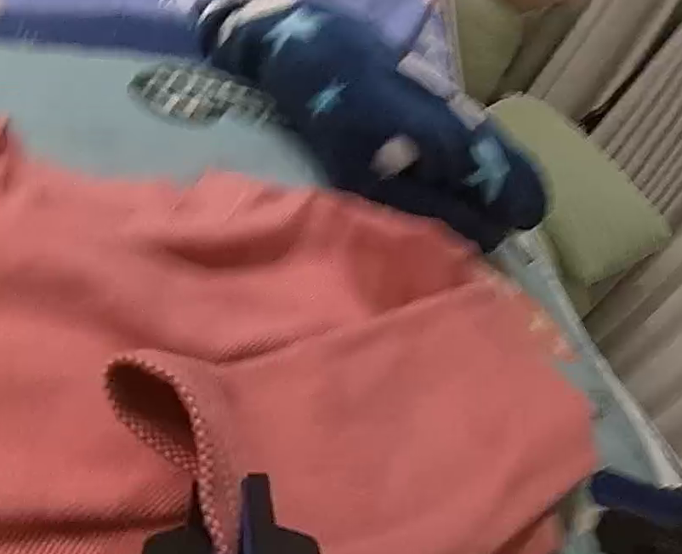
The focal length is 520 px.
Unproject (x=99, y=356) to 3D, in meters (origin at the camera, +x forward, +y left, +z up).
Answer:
(0.154, 0.077, -0.024)

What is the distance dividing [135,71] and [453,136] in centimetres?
23.4

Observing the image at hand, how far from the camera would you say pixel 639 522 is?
162 mm

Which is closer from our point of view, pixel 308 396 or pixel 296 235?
pixel 308 396

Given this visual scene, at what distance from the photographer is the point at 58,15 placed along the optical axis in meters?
0.468

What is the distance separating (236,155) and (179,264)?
0.133 metres

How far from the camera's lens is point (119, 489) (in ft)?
0.409

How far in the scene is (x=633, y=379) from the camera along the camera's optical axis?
1213mm

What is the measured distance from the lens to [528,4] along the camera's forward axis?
52.15 inches

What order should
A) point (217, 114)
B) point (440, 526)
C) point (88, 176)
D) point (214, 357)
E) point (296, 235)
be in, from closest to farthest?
point (440, 526)
point (214, 357)
point (88, 176)
point (296, 235)
point (217, 114)

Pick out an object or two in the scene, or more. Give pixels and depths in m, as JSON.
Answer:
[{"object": "navy starred garment", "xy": [389, 114], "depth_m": 0.331}]

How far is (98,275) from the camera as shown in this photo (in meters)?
0.175

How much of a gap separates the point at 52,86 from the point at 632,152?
4.480 feet

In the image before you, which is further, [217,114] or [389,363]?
[217,114]

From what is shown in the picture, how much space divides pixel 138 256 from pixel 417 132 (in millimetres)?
209

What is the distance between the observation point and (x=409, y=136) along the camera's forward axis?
1.092 ft

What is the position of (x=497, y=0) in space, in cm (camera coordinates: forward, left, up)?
(127.1, -46.5, 77.0)

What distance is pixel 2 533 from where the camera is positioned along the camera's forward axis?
101 mm
